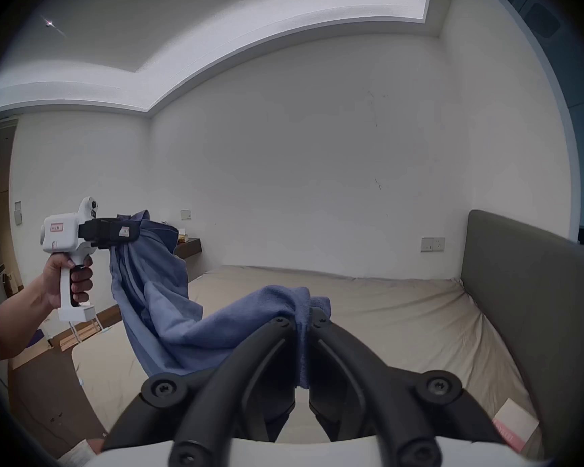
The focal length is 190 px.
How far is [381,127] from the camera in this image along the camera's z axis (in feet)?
3.310

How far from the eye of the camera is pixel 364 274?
1.263m

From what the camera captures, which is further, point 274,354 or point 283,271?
point 283,271

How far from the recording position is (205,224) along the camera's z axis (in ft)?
5.652

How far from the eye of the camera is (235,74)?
1.277 metres

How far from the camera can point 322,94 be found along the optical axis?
109.0 cm

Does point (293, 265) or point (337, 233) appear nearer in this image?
point (337, 233)

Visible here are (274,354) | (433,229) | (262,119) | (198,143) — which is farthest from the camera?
(198,143)

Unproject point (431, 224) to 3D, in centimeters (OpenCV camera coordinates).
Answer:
(89.6, -5.7, 101.7)

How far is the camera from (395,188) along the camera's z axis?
1.067m

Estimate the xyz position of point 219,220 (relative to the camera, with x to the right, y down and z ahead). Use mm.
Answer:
(-652, -116, 1643)

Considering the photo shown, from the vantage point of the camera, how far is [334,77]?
102.6cm

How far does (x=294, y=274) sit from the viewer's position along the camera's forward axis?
141.6 centimetres

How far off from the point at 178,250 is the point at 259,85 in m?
1.577

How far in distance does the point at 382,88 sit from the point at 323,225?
104.9cm

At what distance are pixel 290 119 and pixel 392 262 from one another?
1.232m

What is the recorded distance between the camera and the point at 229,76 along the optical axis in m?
1.302

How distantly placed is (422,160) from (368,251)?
2.300ft

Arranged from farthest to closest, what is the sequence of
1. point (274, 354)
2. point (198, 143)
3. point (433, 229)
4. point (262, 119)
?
point (198, 143), point (262, 119), point (433, 229), point (274, 354)

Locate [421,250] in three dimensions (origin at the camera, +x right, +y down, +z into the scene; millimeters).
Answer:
(855, 116, 1077)

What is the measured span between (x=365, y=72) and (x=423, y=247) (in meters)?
1.262

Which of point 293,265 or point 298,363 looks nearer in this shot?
point 298,363

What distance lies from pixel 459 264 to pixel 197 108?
261.4 centimetres
